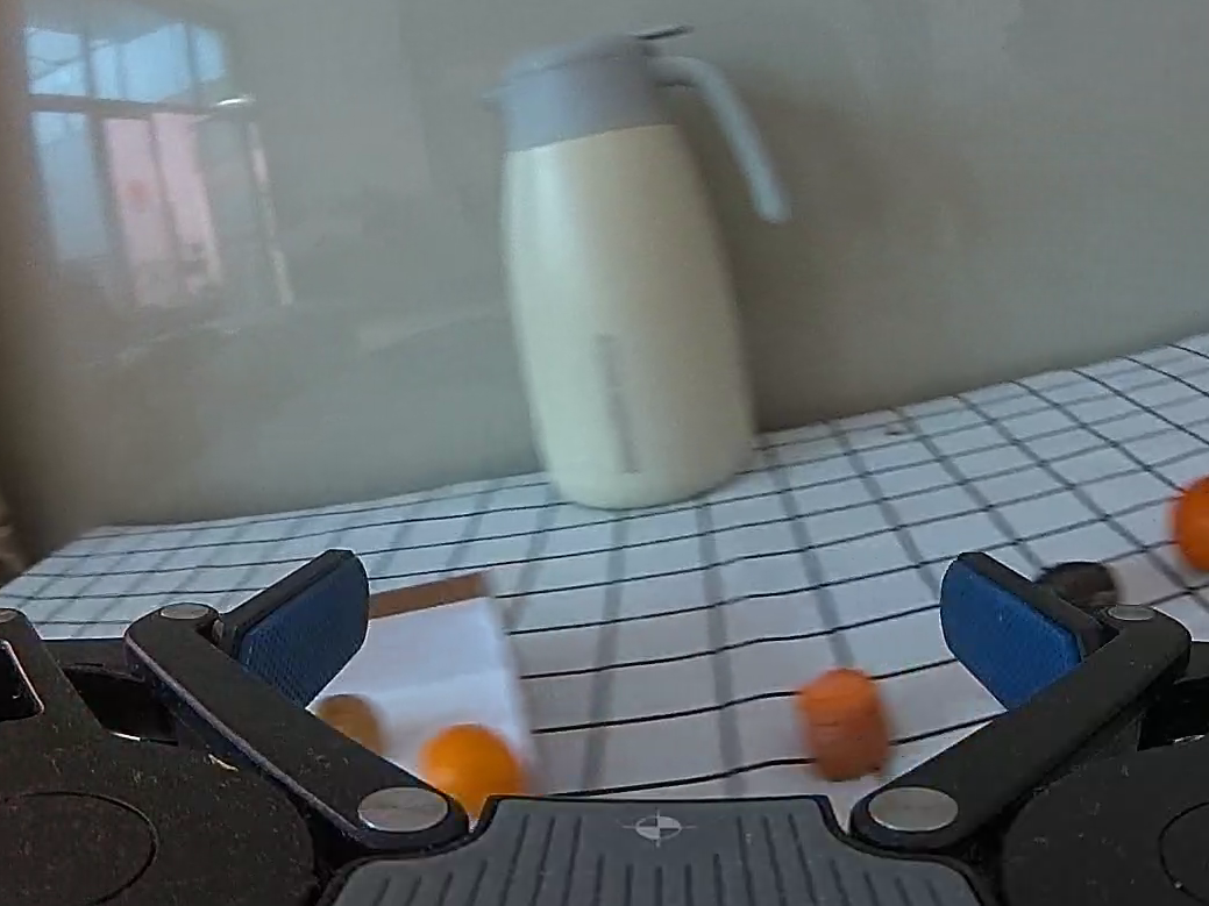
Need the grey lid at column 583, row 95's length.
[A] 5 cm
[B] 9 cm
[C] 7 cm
[B] 9 cm
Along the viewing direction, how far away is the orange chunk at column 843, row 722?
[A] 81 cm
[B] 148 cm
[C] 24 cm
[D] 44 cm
[C] 24 cm
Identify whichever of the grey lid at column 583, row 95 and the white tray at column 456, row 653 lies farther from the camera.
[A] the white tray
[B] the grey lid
[B] the grey lid
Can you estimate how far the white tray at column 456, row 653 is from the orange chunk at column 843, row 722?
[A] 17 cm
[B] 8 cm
[A] 17 cm
